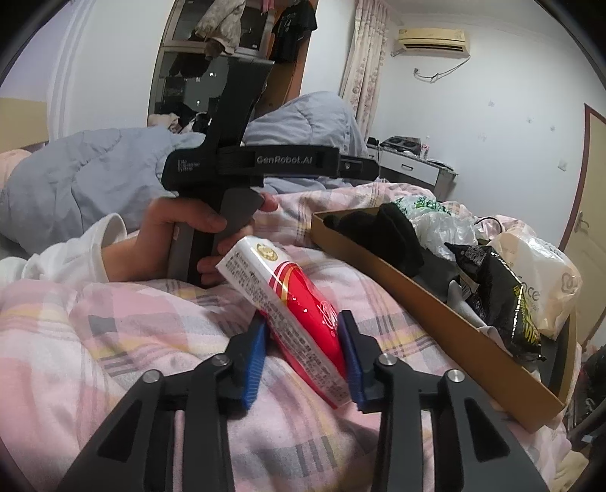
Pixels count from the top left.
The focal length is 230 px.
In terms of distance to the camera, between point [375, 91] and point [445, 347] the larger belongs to point [375, 91].
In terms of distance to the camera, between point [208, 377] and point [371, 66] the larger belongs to point [371, 66].
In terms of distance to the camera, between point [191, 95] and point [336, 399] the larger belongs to point [191, 95].
